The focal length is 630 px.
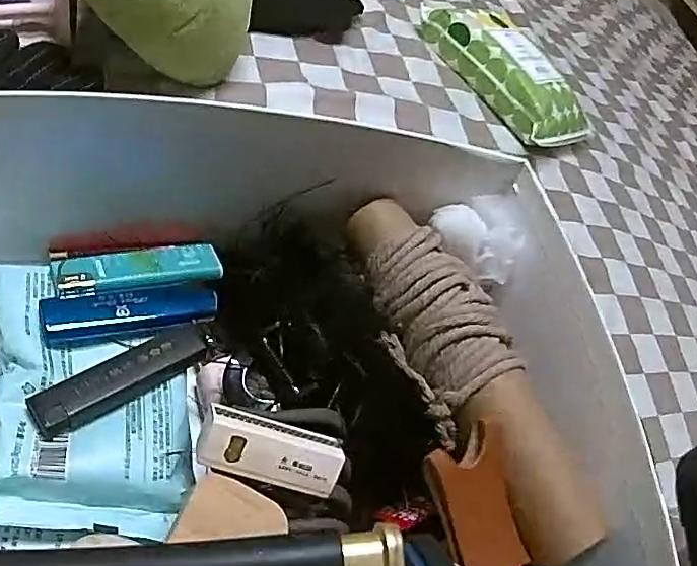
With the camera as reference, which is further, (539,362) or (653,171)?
(653,171)

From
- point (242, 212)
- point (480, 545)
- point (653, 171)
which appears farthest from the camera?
point (653, 171)

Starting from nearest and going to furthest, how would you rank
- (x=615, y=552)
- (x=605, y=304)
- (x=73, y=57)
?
1. (x=615, y=552)
2. (x=73, y=57)
3. (x=605, y=304)

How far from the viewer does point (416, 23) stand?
0.645m

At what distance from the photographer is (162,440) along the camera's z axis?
0.233m

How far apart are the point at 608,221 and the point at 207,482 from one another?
0.514 metres

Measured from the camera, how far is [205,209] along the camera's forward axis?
0.996ft

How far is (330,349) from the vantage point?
286 mm

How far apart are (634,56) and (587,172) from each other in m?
0.517

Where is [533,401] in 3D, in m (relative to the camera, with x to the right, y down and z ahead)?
(0.088, 0.051, 0.280)

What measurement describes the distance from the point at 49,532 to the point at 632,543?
0.847 feet

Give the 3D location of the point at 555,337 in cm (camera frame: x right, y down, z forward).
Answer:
(10.9, 2.5, 31.4)

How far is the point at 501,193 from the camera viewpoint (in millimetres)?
346

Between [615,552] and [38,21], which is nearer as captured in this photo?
[615,552]

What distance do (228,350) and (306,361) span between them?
0.118 feet

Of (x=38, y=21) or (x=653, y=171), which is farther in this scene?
(x=653, y=171)

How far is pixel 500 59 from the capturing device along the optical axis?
0.574m

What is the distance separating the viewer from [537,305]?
0.328 m

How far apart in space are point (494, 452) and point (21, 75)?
35.5 centimetres

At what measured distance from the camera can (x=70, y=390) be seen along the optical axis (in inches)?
8.95

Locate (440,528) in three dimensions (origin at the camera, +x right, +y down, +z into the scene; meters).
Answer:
(0.043, 0.102, 0.251)

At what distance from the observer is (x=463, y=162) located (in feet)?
1.067

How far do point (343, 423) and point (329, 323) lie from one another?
52mm
